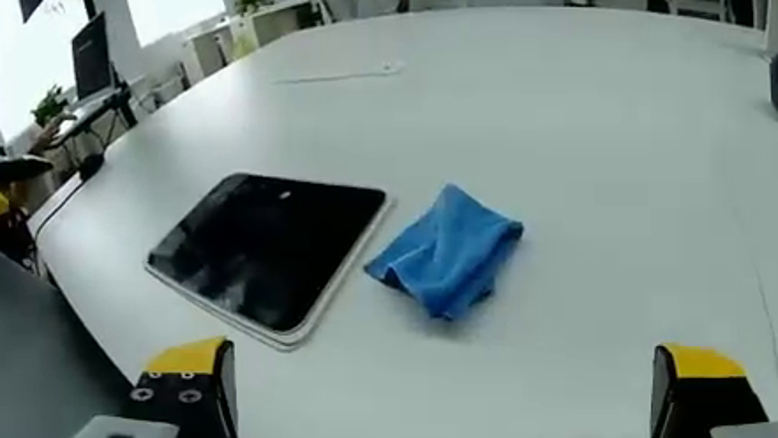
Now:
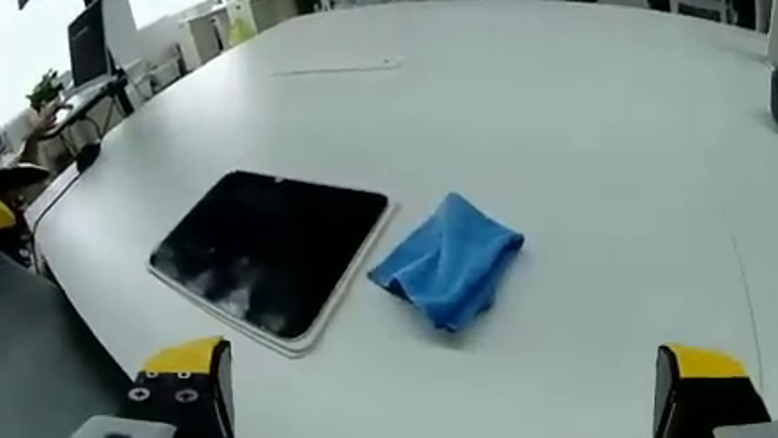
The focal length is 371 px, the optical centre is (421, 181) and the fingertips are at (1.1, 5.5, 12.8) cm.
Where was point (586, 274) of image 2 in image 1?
[587, 262]
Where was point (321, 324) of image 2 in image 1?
[316, 316]
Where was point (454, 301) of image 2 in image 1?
[450, 287]
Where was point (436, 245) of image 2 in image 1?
[432, 236]
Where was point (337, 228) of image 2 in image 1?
[335, 224]
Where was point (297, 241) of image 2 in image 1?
[294, 237]
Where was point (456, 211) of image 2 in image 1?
[453, 201]
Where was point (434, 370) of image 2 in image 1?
[430, 363]
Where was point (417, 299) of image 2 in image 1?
[412, 286]
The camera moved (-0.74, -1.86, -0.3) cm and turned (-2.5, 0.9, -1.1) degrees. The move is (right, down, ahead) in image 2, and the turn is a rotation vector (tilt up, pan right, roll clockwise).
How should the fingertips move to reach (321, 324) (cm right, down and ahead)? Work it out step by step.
Same point in image 1: (316, 316)
Lens distortion: small
Without the rotation = (316, 316) rotated by (2.5, -0.9, 1.1) degrees = (309, 296)
Disparity in y = 296 - 324 = -28 px
Pixels from centre = 296 - 181 = 115 px
Depth = (focal length · move down - pixels from centre · move ahead) / disparity = (371 · (-1.86) - 115 · (-0.3)) / (-28) = (-690.06 - (-34.5)) / (-28) = -655.56 / (-28) = 23.4 cm
Right of the camera ≈ -6.8 cm
Down from the camera ≈ 9.7 cm
From the fingertips = (right, down, depth) - fingertips = (-6.8, 9.7, 23.4) - (1.1, 5.5, 12.8) = (-7.9, 4.2, 10.6) cm
Between the fingers? no
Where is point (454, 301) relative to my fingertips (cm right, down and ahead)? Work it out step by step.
Same point in image 1: (450, 287)
Lens distortion: small
Without the rotation = (450, 287) rotated by (2.5, -0.9, 1.1) degrees = (442, 270)
Disparity in y = 270 - 301 = -31 px
Pixels from centre = 270 - 181 = 89 px
Depth = (focal length · move down - pixels from centre · move ahead) / disparity = (371 · (-1.86) - 89 · (-0.3)) / (-31) = (-690.06 - (-26.7)) / (-31) = -663.36 / (-31) = 21.4 cm
Right of the camera ≈ 2.0 cm
Down from the camera ≈ 7.1 cm
From the fingertips = (right, down, depth) - fingertips = (2.0, 7.1, 21.4) - (1.1, 5.5, 12.8) = (0.9, 1.6, 8.6) cm
Between the fingers? no
